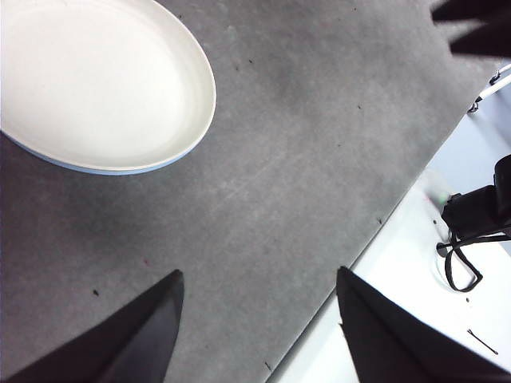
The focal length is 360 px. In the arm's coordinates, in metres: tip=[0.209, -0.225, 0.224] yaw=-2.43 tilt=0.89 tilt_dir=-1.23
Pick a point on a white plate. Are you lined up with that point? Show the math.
White plate: at (108, 93)
Going straight down, the gripper lands at: (158, 331)
Offset right in the image ≈ -0.071 m
Offset up in the image ≈ 0.196 m
Image right, in the arm's axes = (cos(yaw), sin(yaw)) = (cos(-2.43), sin(-2.43)) = (-0.757, -0.653)
Image up, in the arm's axes = (-sin(yaw), cos(yaw)) = (0.653, -0.757)
Move = offset right · image right + offset up · image up = -0.071 · (-0.757, -0.653) + 0.196 · (0.653, -0.757) = (0.182, -0.102) m
Goal = tip + move = (0.209, -0.225) + (0.182, -0.102) = (0.391, -0.327) m
Length of the move = √(0.182² + (-0.102)²) = 0.209 m
Lined up (within 0.02 m)? 0.209 ≥ 0.02, so no
